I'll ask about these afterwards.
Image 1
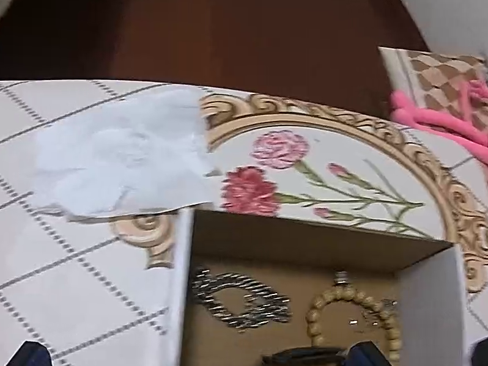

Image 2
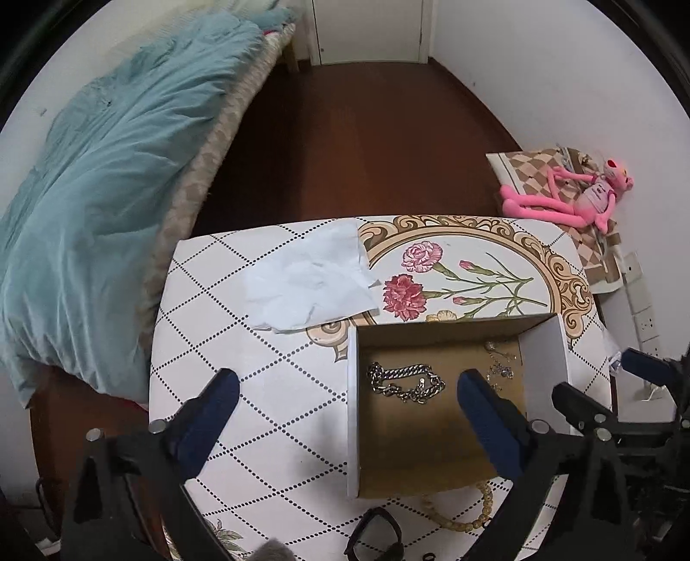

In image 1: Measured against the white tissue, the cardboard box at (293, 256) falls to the right in the image.
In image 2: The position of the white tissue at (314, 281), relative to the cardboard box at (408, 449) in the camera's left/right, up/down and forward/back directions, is 3.4 inches left, 5.9 inches up and 2.3 inches forward.
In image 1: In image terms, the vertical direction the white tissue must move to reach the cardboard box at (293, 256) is down.
